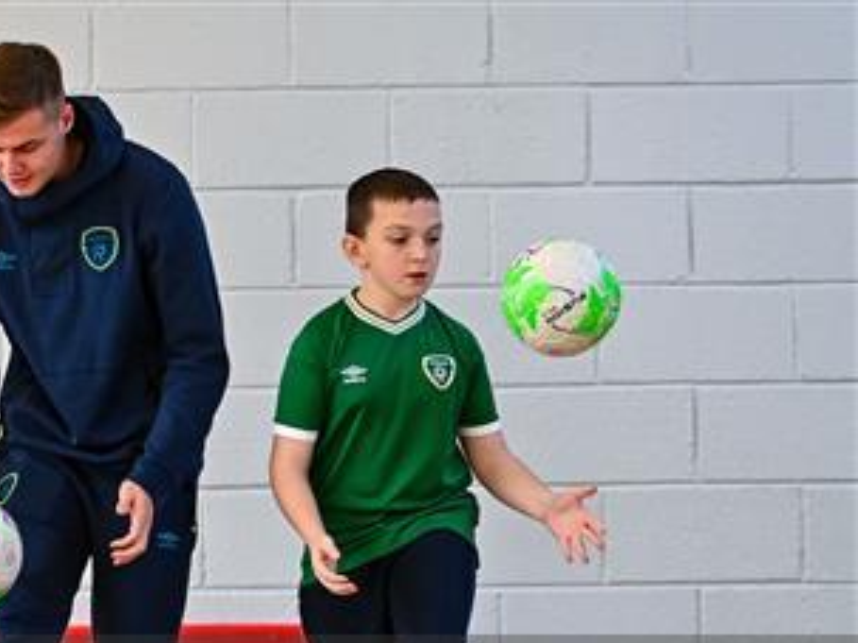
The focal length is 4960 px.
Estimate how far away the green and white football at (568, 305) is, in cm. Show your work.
Edges: (499, 298), (622, 298)
Real size ~ 22.2 cm
Size in the image = 622 - 499 = 123 px
Distance = focal length * real size / size in the image = 4960 * 22.2 / 123 = 895.2 cm
